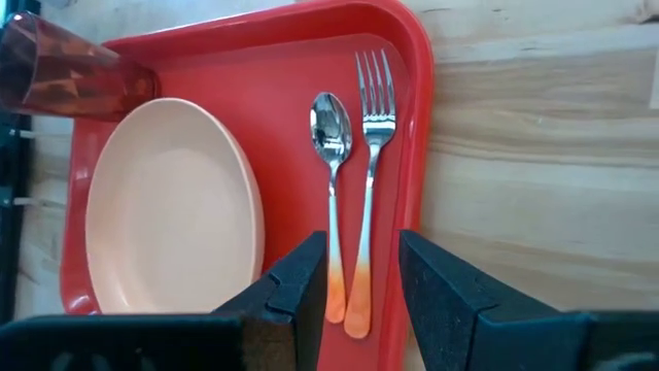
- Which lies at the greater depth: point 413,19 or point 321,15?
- point 321,15
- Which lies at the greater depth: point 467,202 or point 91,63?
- point 91,63
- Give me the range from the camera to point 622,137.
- 0.18 m
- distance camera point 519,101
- 0.21 m
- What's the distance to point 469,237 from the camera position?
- 0.22 m
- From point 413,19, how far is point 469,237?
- 0.15 m
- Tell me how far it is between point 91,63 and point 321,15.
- 0.23 m
